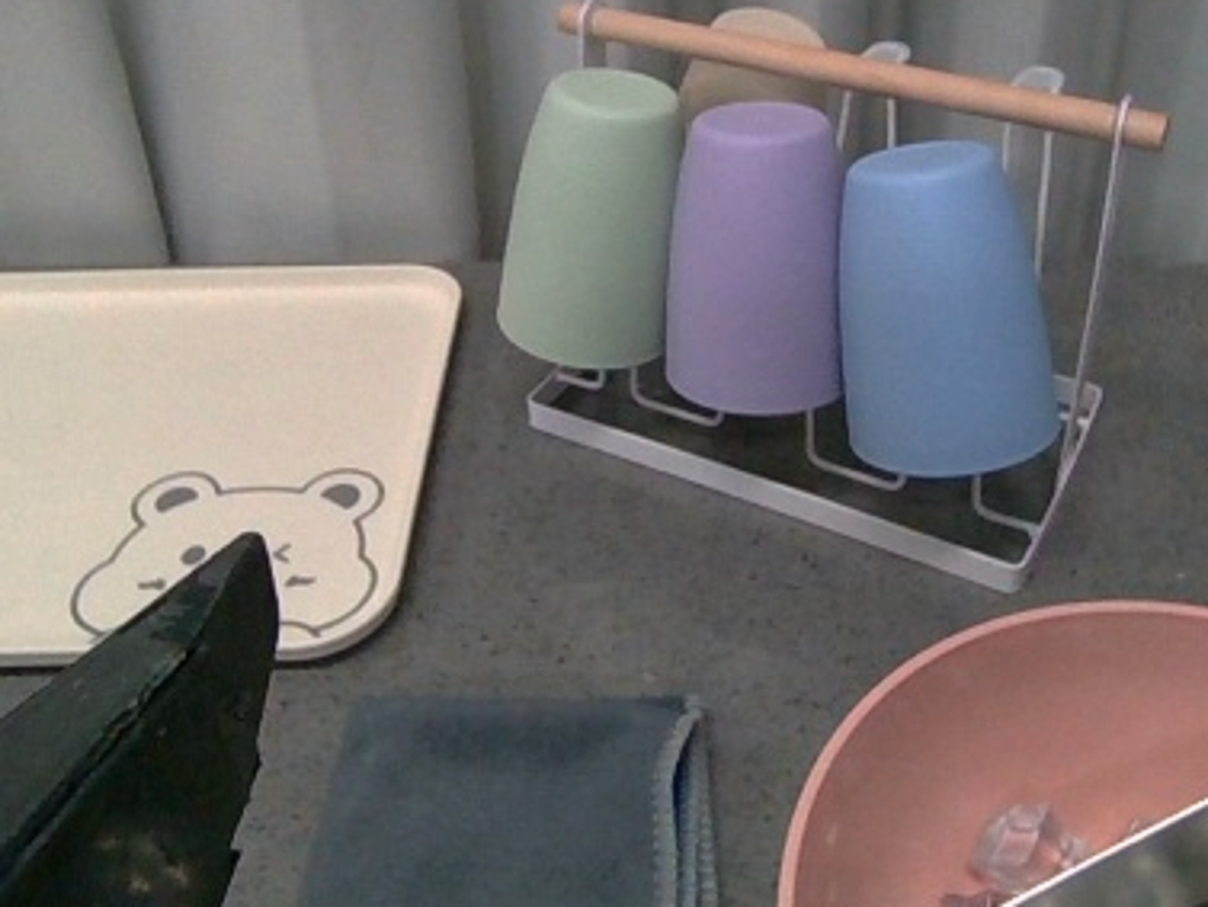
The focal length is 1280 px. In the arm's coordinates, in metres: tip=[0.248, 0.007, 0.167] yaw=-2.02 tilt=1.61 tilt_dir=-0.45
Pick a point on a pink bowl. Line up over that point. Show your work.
Pink bowl: pixel (988, 751)
Spot straight below the gripper: below the picture
Error right in the picture ≈ 0.072 m
Error up in the picture ≈ 0.168 m
Picture right, in the arm's axes = (cos(yaw), sin(yaw)) = (cos(-2.02), sin(-2.02)) = (-0.434, -0.901)
Picture up, in the arm's axes = (-sin(yaw), cos(yaw)) = (0.901, -0.434)
Move = error right × picture right + error up × picture up = 0.072 × (-0.434, -0.901) + 0.168 × (0.901, -0.434) = (0.120, -0.138) m
New position = tip + move = (0.248, 0.007) + (0.120, -0.138) = (0.368, -0.131) m
Distance to move = √(0.120² + (-0.138)²) = 0.183 m
Lined up to begin with (within 0.02 m)? 0.183 ≥ 0.02, so no
